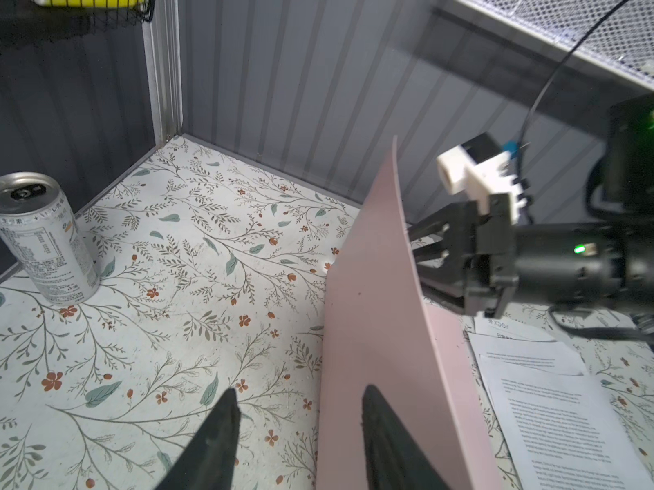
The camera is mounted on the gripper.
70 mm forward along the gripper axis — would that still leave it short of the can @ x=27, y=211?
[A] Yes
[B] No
A

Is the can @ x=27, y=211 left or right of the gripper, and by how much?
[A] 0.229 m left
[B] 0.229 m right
A

